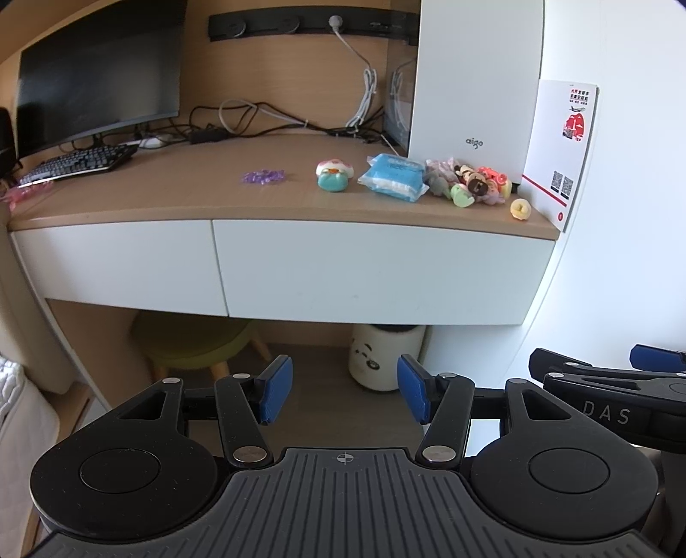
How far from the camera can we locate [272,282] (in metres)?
0.425

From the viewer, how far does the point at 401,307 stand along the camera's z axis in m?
0.442

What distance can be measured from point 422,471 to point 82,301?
0.619 metres

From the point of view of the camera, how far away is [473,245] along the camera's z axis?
39.2 cm

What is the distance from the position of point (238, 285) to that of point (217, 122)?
0.622 meters

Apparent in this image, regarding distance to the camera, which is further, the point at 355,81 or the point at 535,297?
the point at 355,81

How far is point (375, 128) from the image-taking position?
2.579 ft

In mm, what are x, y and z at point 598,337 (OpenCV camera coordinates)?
(337, 63, 327)

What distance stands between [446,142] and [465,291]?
9.06 inches

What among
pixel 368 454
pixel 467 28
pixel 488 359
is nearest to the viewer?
pixel 368 454

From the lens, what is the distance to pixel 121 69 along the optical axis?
0.571 metres

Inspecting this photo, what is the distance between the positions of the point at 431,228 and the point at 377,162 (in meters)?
0.112

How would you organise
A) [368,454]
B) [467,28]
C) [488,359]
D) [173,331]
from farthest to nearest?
[173,331]
[488,359]
[467,28]
[368,454]

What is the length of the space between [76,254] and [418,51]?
0.611 m

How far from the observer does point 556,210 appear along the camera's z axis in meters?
0.385

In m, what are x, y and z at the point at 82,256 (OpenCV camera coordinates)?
(-0.418, -0.054, 0.387)

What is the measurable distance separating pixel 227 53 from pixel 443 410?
37.51 inches

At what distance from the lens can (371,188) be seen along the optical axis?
385 millimetres

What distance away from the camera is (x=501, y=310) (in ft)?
1.495

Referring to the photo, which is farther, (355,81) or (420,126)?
(355,81)

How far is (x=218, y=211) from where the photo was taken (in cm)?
35.8

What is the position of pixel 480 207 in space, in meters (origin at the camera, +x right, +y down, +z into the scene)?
(0.187, -0.112, 0.405)
